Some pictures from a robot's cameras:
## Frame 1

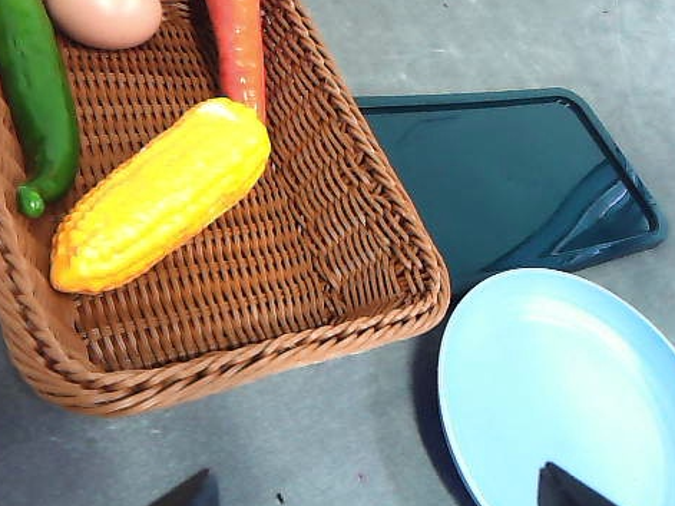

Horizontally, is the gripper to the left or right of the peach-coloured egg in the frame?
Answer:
right
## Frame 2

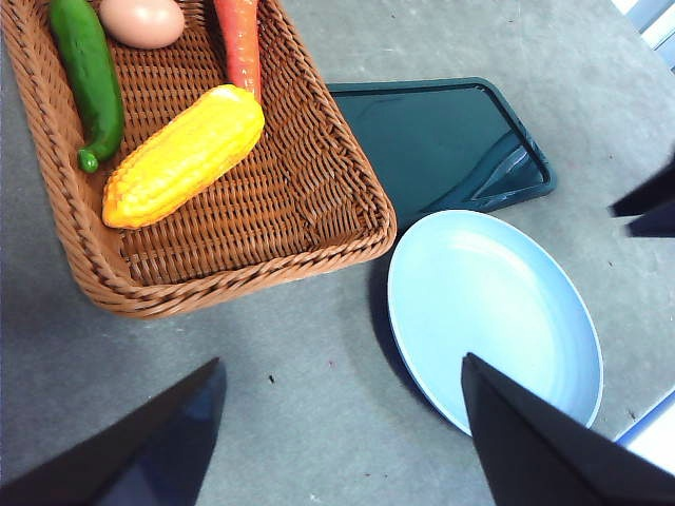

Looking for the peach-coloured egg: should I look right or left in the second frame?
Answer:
left
